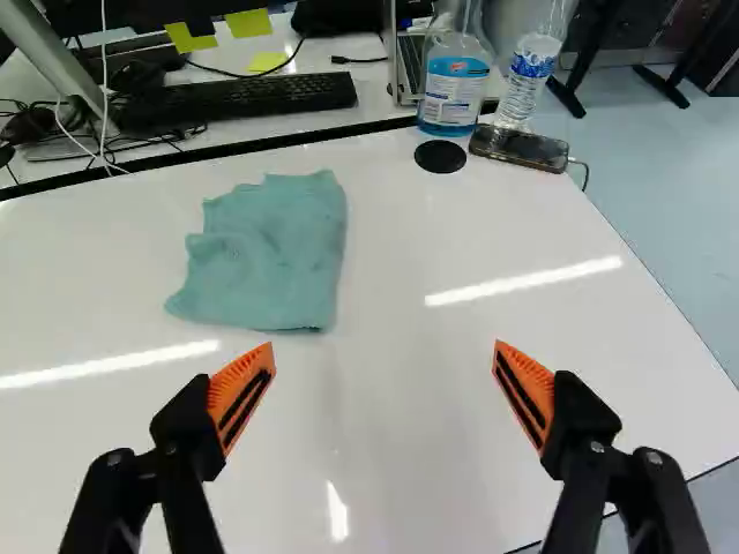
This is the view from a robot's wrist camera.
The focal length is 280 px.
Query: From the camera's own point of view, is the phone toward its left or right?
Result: right
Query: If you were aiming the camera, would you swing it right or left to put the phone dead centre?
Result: right
